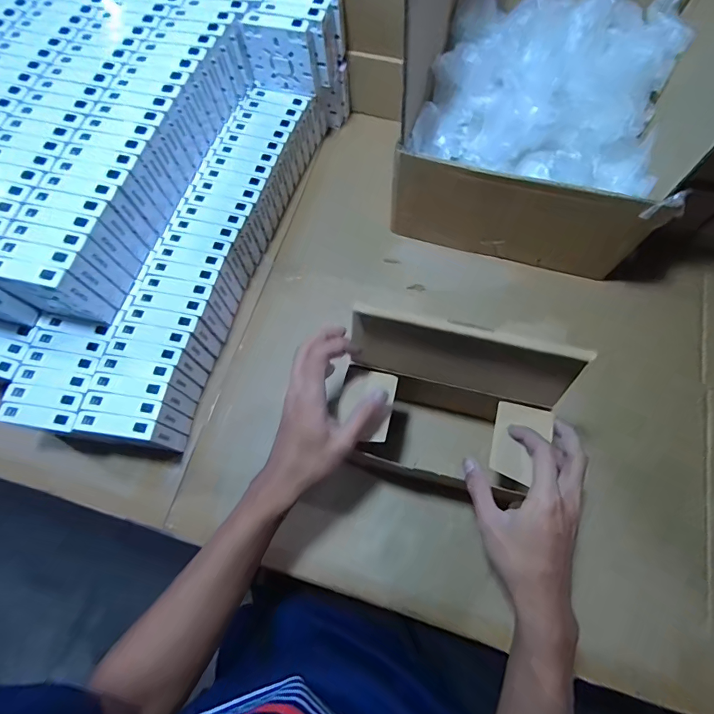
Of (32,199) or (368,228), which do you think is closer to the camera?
(32,199)

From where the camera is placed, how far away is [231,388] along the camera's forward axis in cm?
53.0

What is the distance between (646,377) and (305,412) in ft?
1.392

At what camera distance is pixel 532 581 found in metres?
0.327

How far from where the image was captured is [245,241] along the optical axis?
533 mm

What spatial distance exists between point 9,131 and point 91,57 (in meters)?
0.137

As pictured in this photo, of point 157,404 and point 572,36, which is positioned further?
point 572,36

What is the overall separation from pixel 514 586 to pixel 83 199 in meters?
0.548

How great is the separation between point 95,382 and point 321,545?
1.009ft

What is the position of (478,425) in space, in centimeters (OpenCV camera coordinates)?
(14.2, 8.0, 47.5)

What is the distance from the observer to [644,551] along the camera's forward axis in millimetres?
433

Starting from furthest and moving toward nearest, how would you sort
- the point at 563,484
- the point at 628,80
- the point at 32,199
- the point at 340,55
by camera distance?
the point at 340,55
the point at 628,80
the point at 32,199
the point at 563,484

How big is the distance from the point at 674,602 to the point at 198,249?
2.164ft

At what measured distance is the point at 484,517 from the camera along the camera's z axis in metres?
0.360

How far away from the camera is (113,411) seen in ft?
1.420

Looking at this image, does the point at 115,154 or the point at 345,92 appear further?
the point at 345,92

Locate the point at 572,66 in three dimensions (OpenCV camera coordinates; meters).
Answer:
(0.259, -0.350, 0.487)

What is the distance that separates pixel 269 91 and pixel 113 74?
19.7cm

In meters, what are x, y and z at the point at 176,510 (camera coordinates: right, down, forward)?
(-0.214, 0.182, 0.479)

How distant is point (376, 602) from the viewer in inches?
17.30

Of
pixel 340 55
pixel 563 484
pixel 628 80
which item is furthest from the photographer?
pixel 340 55

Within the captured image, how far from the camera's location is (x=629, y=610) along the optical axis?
16.39 inches

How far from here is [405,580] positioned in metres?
0.442
